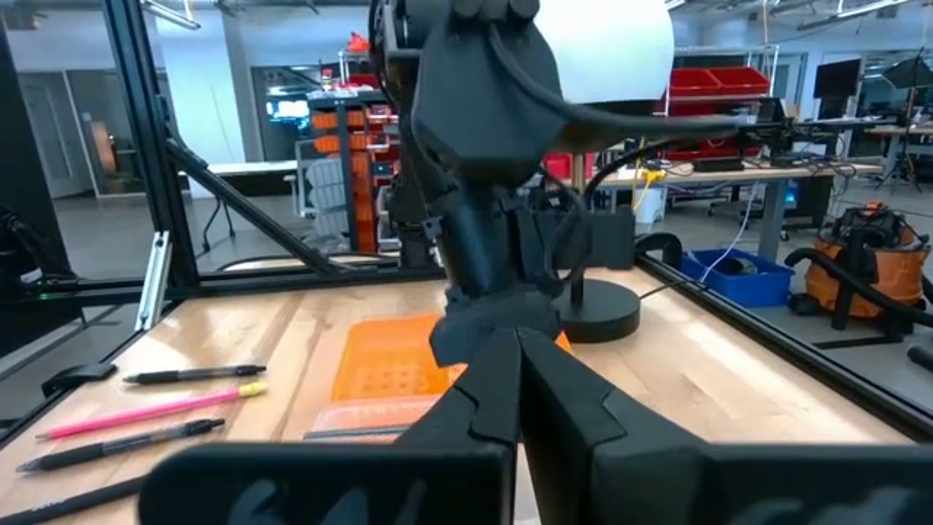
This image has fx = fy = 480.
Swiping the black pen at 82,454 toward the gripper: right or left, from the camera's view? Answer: right
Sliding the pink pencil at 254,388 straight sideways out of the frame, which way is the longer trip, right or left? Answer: right
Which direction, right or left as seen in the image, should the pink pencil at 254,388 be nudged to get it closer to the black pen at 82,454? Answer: left
